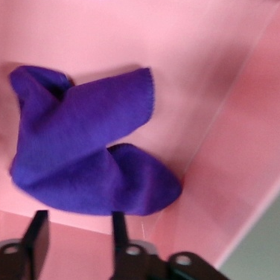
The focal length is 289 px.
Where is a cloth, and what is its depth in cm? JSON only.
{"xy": [83, 155], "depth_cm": 24.3}
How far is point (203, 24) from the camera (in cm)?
23.5
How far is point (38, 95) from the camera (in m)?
0.234
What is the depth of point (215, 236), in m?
0.232
